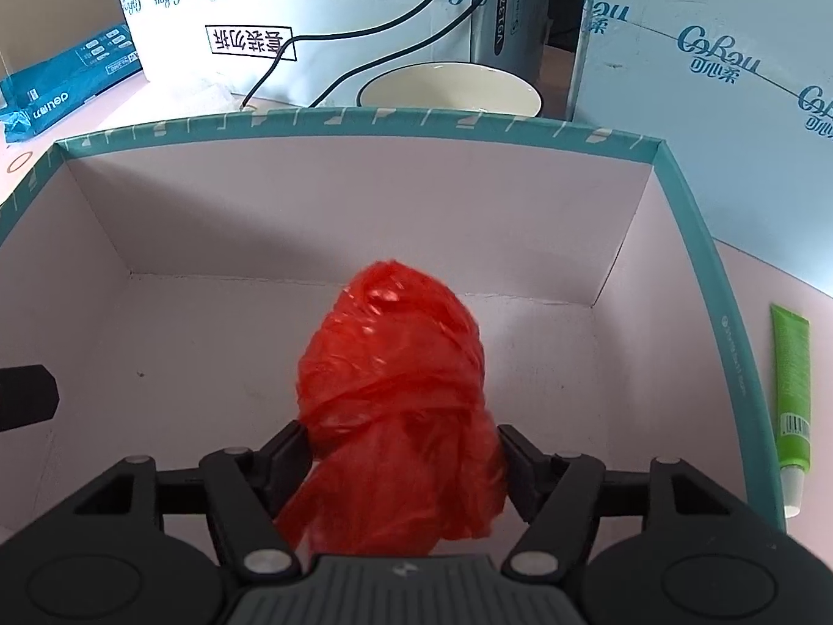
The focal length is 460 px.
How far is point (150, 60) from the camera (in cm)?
44.3
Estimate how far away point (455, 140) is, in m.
0.171
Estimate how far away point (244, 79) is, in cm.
39.6
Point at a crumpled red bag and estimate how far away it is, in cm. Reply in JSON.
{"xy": [397, 386], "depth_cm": 10.5}
